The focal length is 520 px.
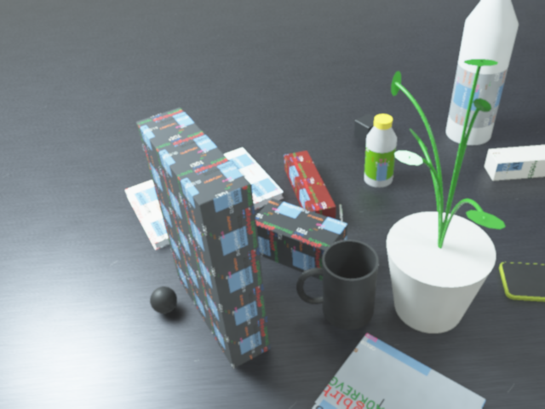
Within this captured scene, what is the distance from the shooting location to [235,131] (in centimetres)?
114.5

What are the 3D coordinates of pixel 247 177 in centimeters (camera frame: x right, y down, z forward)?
(-4.8, -5.1, 99.2)

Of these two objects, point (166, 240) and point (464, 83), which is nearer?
point (166, 240)

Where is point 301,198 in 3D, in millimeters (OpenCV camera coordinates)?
(52, -10, 918)

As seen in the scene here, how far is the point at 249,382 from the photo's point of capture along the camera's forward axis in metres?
0.685

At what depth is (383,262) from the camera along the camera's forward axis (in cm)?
82.8

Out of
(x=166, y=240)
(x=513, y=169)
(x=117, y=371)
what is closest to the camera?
(x=117, y=371)

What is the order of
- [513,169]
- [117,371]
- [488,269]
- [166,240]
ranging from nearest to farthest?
[488,269] → [117,371] → [166,240] → [513,169]

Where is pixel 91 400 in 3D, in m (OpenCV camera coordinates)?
(-0.236, 0.255, 0.679)

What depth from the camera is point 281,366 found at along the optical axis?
699mm

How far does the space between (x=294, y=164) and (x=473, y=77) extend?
0.365m

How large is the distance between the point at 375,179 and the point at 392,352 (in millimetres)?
362

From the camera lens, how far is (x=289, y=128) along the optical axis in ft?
3.745

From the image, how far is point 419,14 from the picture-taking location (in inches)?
61.89

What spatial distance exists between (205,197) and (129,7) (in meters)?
1.486

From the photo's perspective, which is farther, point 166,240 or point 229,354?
point 166,240

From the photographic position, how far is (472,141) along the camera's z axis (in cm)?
104.6

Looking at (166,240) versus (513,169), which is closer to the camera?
(166,240)

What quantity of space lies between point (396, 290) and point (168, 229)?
327 mm

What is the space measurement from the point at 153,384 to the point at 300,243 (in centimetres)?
28.3

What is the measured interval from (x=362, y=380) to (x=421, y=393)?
7.2 cm

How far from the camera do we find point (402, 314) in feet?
2.403

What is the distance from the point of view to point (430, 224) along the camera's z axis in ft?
2.336
